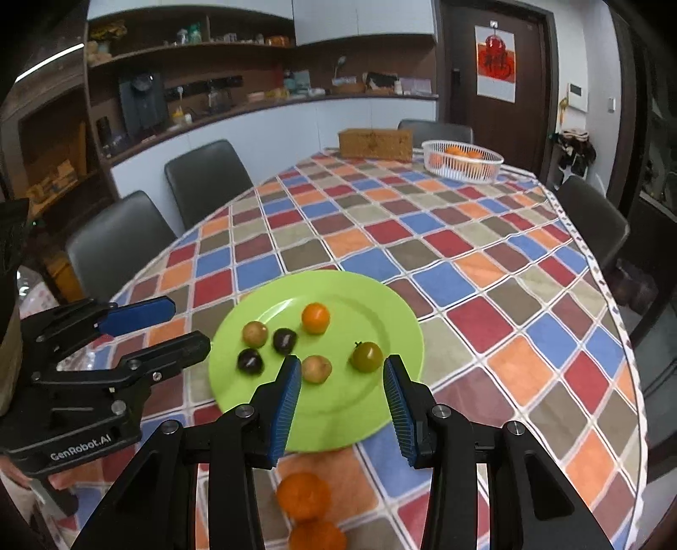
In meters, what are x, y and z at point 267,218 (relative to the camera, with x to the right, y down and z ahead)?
(-0.157, -0.154, 0.518)

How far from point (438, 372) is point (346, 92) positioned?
2101mm

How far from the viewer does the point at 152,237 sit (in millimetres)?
693

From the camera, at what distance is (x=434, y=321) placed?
28.5 cm

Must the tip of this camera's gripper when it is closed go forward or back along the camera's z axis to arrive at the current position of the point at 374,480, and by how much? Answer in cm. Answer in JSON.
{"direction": "forward", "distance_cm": 3.9}

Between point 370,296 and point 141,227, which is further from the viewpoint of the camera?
point 141,227

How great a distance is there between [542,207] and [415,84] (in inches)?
63.36

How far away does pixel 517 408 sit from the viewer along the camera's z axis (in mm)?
193

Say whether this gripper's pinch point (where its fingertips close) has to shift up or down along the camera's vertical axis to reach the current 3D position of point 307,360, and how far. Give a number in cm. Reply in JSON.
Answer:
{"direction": "down", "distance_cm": 2.6}

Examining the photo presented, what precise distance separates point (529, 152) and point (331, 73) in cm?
178.8

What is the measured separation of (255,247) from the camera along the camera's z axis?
0.434 metres

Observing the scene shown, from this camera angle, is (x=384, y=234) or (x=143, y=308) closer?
(x=143, y=308)

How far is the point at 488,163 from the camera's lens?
1.840 ft

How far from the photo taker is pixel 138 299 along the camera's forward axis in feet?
1.177

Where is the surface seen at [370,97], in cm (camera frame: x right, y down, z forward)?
(19.7, -137.6, 146.8)

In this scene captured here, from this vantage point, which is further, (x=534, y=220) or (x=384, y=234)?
(x=534, y=220)

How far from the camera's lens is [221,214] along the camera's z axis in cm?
57.1

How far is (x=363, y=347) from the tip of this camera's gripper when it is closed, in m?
0.109

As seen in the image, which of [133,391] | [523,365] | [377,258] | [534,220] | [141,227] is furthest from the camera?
[141,227]

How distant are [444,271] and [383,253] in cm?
9.7

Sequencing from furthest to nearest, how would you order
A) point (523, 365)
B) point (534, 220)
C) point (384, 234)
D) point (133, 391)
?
point (534, 220) > point (384, 234) > point (523, 365) > point (133, 391)

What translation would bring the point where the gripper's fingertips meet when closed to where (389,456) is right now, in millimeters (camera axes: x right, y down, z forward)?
(38, 100, 53)

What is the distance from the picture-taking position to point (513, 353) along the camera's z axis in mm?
239

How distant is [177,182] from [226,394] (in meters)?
0.968

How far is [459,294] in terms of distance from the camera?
1.027 ft

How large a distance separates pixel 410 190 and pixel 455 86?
72.15 inches

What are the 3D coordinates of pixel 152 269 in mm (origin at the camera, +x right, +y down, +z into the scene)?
(-386, -45, 426)
